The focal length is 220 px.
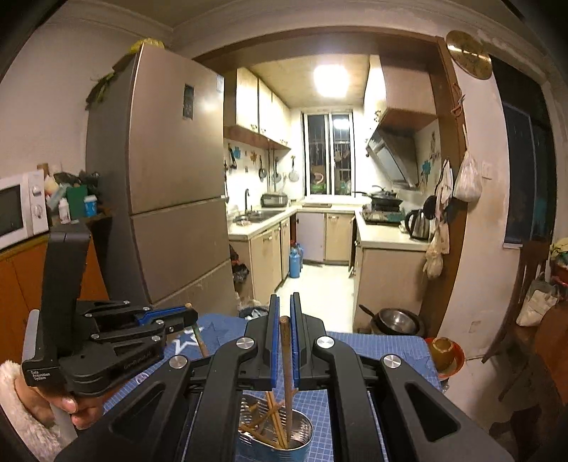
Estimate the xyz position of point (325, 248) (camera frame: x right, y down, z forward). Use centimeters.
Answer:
(58.8, 9.7, 295.1)

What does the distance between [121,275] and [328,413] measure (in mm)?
933

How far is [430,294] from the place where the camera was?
1224 mm

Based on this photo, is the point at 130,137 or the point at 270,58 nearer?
the point at 130,137

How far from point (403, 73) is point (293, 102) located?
210.1 centimetres

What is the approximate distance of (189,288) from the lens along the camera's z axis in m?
0.905

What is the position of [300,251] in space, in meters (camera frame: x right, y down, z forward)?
(0.232, 0.129, 2.847)

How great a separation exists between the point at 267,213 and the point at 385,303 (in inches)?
65.18

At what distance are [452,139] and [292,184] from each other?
2.599 m

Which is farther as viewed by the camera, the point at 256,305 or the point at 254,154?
the point at 254,154

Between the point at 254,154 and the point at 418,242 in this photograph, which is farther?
the point at 254,154

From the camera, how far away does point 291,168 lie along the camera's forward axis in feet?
10.612

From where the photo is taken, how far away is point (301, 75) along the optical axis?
184.5 centimetres

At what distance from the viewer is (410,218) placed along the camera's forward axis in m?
1.361

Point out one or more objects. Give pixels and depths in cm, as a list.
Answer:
- tall fridge (170, 199): 77.8 cm
- bowl (442, 352): 86.2 cm

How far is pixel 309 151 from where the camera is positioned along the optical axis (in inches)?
126.54

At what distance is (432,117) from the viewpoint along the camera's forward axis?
1022mm

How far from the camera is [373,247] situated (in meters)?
1.341
